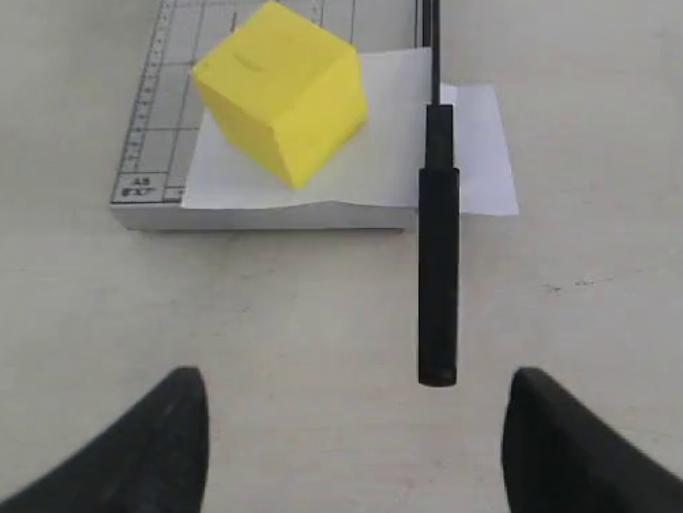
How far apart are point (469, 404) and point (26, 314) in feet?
0.858

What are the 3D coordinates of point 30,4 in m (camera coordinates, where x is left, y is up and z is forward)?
(0.239, 0.194, 0.522)

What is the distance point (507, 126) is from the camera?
0.411 meters

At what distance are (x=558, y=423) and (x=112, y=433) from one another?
2.44 inches

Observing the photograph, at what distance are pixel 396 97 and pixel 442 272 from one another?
12.7cm

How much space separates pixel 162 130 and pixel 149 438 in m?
0.337

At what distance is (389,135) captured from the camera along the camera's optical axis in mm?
375

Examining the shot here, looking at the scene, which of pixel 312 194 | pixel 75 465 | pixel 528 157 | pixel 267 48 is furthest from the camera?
pixel 528 157

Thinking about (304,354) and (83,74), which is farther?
(83,74)

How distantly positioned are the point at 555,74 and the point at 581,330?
0.555 ft

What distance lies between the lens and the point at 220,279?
0.398 m

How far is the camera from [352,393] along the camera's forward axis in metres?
0.358

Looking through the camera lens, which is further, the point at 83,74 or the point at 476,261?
the point at 83,74

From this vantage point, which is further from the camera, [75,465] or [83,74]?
[83,74]

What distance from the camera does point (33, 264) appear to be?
42.1 cm

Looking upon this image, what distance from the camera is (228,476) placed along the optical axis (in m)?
0.352

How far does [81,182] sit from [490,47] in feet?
0.924

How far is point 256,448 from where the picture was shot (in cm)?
35.5

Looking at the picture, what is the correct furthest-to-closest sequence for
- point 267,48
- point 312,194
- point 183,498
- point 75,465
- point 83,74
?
1. point 83,74
2. point 312,194
3. point 267,48
4. point 183,498
5. point 75,465

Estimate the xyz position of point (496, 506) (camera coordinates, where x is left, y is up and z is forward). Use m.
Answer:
(-0.074, -0.119, 0.327)

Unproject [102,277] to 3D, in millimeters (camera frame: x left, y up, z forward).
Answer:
(143, -12, 410)

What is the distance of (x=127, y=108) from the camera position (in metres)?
0.463

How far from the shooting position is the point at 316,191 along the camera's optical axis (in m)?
0.367
